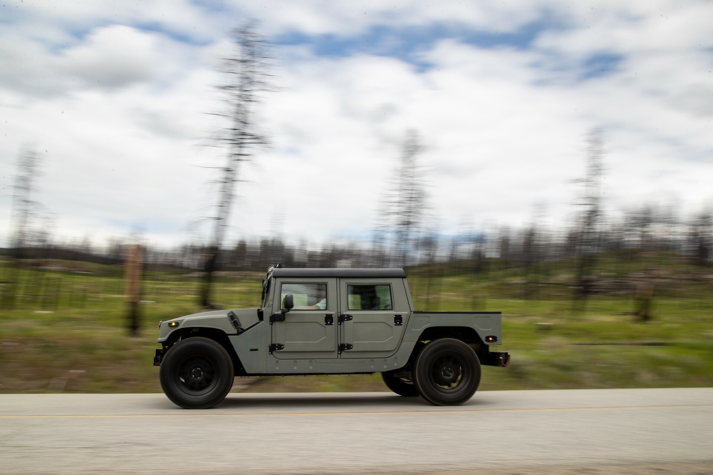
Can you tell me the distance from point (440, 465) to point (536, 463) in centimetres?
85

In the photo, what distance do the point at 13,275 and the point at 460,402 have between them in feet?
62.0

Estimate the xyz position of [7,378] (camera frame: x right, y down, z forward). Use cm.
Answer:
(-631, 255, 1029)

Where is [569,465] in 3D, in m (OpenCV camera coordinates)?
(1.77, 1.90, 4.74)

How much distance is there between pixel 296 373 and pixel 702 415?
5.35 m

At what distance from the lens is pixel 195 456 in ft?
16.0

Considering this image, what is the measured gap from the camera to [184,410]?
735 centimetres

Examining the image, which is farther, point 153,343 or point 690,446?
point 153,343

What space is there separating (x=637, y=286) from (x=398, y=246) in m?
14.3

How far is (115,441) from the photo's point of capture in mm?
5410

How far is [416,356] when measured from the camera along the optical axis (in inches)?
323

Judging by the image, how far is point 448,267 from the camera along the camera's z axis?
92.0 ft

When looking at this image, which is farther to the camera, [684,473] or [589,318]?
[589,318]

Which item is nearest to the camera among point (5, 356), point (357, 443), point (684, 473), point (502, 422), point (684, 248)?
point (684, 473)

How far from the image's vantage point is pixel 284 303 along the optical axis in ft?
25.2

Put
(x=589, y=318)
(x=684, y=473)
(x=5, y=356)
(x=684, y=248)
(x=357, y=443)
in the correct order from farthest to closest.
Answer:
(x=684, y=248), (x=589, y=318), (x=5, y=356), (x=357, y=443), (x=684, y=473)

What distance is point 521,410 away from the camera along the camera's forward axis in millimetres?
7570

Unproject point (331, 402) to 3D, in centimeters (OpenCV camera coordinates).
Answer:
(-37, 244, 839)

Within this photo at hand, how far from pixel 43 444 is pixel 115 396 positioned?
11.6 ft

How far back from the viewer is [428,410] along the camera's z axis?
768cm

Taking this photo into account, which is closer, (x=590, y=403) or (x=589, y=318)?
(x=590, y=403)

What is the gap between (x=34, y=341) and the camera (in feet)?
37.9

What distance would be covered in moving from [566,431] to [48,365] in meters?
9.23
